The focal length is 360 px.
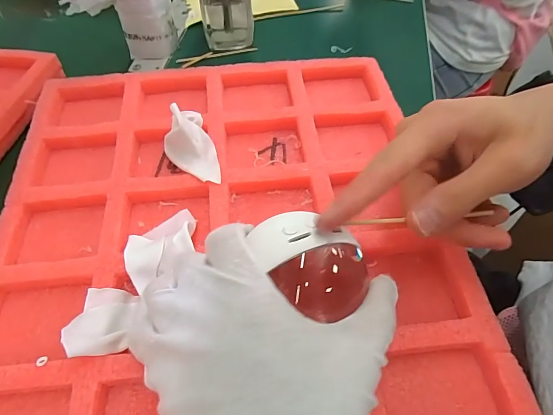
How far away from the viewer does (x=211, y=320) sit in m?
0.16

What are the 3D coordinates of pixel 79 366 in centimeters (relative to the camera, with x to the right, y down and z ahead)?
(-11.4, 9.2, 19.9)

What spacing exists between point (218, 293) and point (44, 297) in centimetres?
15.4

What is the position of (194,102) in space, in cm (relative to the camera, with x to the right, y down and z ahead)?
(-8.4, -10.4, 37.3)

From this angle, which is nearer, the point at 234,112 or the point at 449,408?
the point at 449,408

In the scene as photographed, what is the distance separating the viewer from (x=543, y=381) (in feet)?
0.82

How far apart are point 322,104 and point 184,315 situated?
0.793 feet

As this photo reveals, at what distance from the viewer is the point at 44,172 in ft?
0.97

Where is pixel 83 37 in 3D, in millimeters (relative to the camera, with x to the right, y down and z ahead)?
(-313, -272, 600)

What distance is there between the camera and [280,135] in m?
0.34

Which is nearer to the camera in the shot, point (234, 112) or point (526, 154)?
point (526, 154)

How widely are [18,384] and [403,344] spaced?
224mm

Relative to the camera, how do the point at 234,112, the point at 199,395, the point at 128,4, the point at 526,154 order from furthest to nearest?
1. the point at 128,4
2. the point at 234,112
3. the point at 526,154
4. the point at 199,395

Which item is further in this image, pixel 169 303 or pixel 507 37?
pixel 507 37

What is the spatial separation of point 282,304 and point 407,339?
9.7 centimetres

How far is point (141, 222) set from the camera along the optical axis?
10.93 inches

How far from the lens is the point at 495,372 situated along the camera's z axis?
204 millimetres

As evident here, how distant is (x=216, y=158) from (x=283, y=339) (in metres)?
0.18

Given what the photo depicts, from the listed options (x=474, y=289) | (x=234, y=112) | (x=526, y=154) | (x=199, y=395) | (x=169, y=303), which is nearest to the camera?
(x=199, y=395)

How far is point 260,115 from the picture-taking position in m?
0.33

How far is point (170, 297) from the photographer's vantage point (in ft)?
0.59

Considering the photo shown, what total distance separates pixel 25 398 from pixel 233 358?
151mm

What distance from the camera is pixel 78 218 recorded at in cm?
27.7
